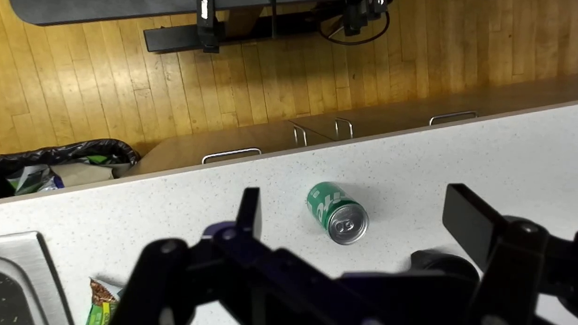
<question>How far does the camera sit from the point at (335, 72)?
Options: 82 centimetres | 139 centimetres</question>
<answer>139 centimetres</answer>
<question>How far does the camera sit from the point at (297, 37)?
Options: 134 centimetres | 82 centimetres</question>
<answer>134 centimetres</answer>
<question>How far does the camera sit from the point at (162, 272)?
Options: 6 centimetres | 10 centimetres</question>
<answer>10 centimetres</answer>
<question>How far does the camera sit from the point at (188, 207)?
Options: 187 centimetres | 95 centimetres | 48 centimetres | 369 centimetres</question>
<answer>48 centimetres</answer>
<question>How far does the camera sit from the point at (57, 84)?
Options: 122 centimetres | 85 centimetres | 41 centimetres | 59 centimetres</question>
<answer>122 centimetres</answer>
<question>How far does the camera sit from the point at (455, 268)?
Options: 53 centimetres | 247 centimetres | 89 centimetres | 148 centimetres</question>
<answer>53 centimetres</answer>
